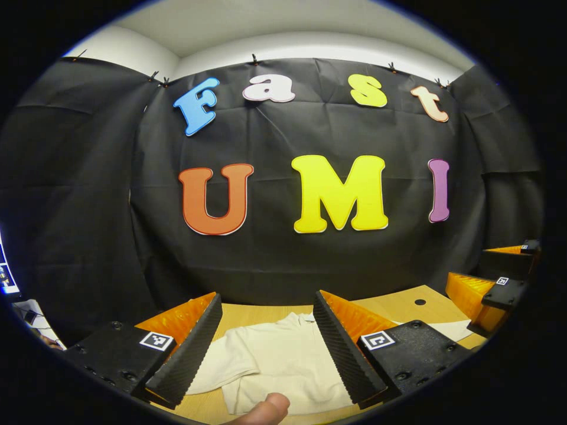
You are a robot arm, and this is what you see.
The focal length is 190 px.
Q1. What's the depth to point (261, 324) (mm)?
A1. About 506 millimeters

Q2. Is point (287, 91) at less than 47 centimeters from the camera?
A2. No

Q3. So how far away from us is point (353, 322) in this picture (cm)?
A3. About 9.0 centimeters

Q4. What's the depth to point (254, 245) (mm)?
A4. About 639 millimeters

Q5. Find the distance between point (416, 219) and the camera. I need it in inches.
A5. About 23.3 inches

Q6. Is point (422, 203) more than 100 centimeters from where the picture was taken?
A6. No

